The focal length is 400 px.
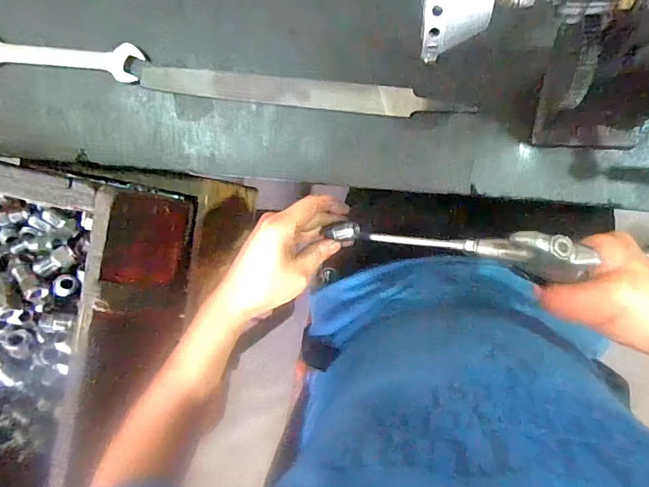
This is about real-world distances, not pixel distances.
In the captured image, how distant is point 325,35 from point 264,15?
60 mm

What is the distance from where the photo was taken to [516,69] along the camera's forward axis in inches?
12.33

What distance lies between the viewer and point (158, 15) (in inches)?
15.07

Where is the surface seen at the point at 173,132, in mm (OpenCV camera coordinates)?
(-140, -104, 391)

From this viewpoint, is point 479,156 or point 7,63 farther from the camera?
point 7,63

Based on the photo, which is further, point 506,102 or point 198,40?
point 198,40

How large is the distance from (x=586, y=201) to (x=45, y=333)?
499 mm

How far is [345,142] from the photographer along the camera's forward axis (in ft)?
1.184

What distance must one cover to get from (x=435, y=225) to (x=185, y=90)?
0.262 meters

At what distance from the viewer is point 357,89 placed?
1.171 feet

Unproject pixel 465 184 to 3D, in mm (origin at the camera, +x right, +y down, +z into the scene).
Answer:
(125, -52, 345)

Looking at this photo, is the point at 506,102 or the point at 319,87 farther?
the point at 319,87

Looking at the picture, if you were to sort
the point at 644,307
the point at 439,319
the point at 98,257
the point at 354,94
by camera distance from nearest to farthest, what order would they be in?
the point at 644,307 < the point at 98,257 < the point at 354,94 < the point at 439,319

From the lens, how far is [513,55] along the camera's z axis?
311 millimetres

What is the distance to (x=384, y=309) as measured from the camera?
0.454 m

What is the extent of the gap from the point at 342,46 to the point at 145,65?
0.185 m

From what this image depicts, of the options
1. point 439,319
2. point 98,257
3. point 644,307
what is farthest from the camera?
point 439,319

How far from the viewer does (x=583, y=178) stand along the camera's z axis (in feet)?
1.068

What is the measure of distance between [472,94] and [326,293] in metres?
0.277

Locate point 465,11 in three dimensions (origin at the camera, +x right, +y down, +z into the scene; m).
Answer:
(0.063, -0.103, 0.175)

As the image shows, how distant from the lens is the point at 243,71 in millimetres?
375

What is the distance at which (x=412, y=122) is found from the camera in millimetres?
346

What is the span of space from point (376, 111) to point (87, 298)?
0.276 m
